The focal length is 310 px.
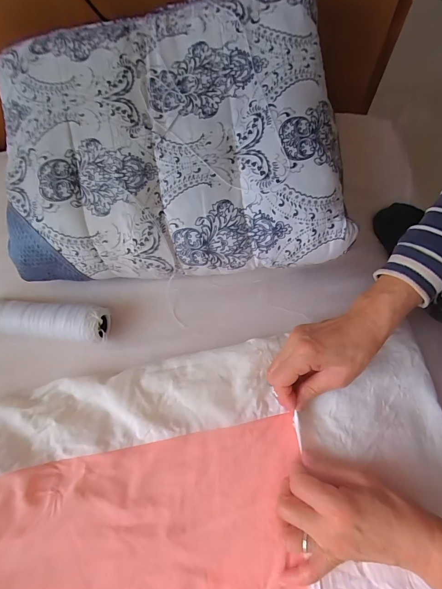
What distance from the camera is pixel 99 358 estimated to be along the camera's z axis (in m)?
0.354

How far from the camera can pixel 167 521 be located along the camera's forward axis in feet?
0.937

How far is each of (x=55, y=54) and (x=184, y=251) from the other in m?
0.233

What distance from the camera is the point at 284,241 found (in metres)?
0.296

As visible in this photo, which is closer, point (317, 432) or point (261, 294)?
point (317, 432)

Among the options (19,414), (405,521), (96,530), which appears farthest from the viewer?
(19,414)

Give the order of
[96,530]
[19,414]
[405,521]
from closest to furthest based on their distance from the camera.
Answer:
[405,521] → [96,530] → [19,414]

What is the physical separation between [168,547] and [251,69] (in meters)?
0.445

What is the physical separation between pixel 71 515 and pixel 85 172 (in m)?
0.322

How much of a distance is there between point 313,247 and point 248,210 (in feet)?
0.231

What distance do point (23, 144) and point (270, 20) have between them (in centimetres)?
26.2

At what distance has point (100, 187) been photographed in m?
0.302

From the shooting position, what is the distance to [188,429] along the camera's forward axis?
1.026 ft

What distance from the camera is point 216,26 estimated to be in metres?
0.308

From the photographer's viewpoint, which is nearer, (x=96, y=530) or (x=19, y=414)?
(x=96, y=530)

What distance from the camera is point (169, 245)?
308mm

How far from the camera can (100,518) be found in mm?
284

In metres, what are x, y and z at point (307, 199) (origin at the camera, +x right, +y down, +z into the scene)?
(0.077, -0.084, 0.281)

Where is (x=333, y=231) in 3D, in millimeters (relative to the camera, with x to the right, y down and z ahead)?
(105, -57, 292)

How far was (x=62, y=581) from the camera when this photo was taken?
0.266 metres

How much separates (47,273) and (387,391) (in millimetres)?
373

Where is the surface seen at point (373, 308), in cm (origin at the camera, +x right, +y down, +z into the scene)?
(14.0, 1.3, 28.4)
